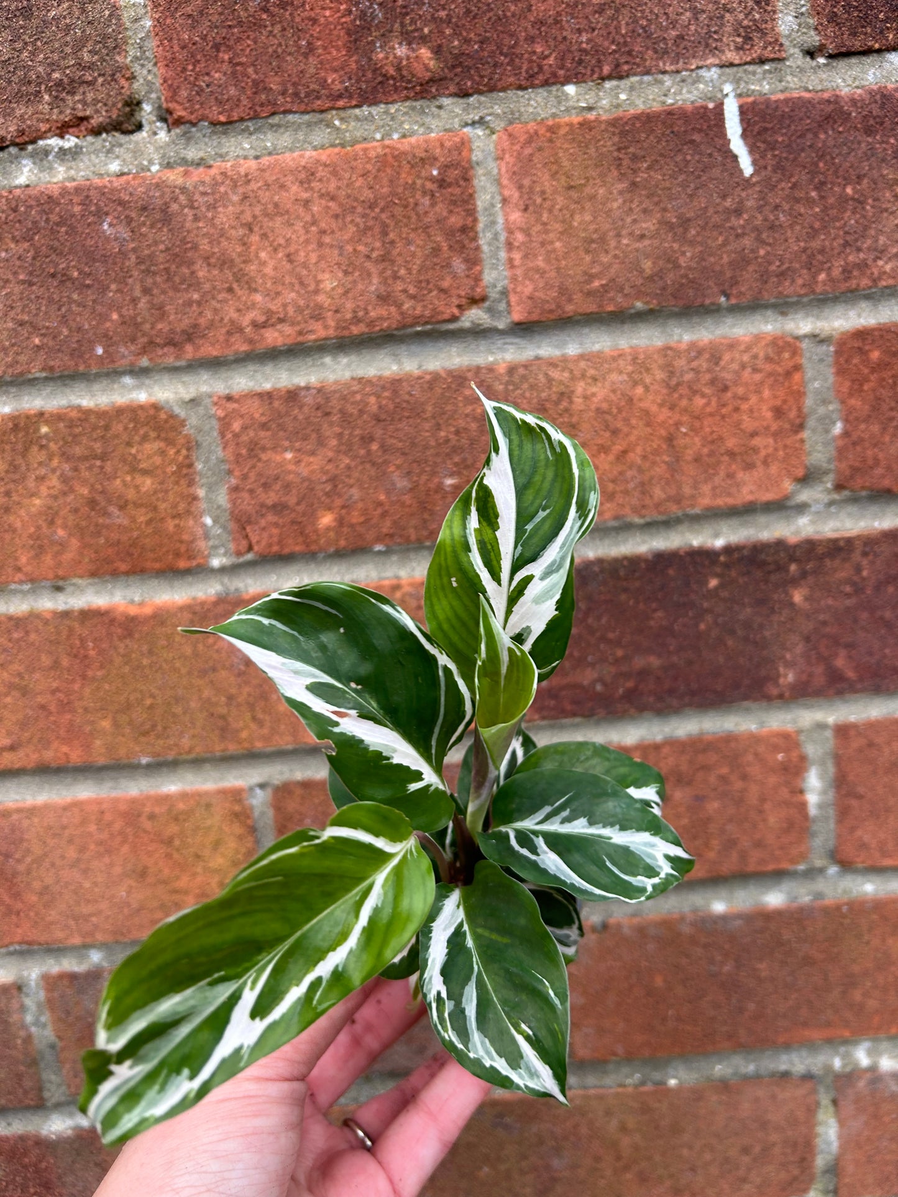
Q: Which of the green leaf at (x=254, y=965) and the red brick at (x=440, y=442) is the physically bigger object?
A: Out of the green leaf at (x=254, y=965) and the red brick at (x=440, y=442), the one that is bigger in person is the red brick.
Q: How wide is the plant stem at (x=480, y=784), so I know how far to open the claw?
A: Width-wise, the plant stem at (x=480, y=784) comes in at 0.7 cm.
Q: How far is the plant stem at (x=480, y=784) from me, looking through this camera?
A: The plant stem at (x=480, y=784) has a depth from the camera of 28.9 cm.
